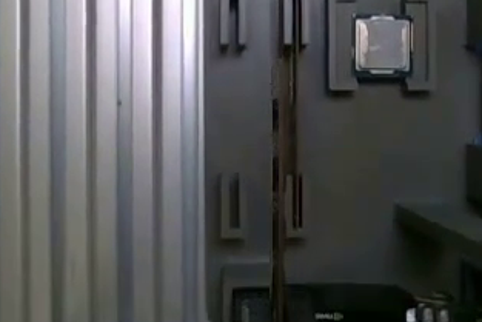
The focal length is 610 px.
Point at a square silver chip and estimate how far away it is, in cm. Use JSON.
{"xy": [381, 53], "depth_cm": 35.7}
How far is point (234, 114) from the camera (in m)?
0.366
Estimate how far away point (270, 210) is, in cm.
36.7
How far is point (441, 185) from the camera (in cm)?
37.3
